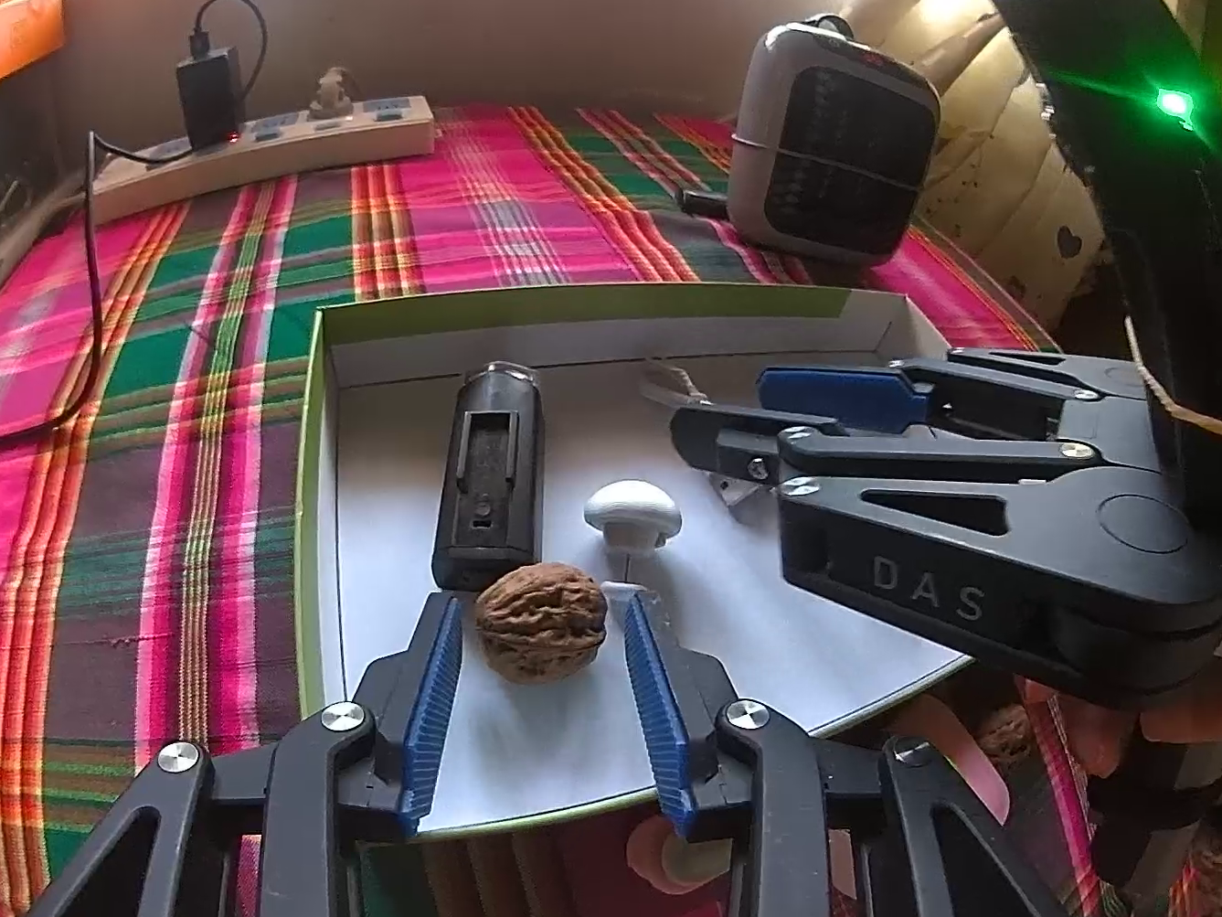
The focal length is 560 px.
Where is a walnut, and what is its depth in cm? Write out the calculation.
Position in the image: (538, 620)
Edges: (479, 635), (606, 610)
Apparent span = √((606 - 479)² + (635 - 610)²) = 129 px
Real span ≈ 2.8 cm
Distance = focal length · real span / apparent span = 560 · 2.8 / 129 = 12.2 cm
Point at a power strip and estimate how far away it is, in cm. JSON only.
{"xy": [386, 129], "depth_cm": 30.8}
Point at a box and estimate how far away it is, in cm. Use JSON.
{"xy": [528, 752], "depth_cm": 12.0}
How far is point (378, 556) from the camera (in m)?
0.15
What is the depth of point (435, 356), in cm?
18.4
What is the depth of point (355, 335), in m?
0.17
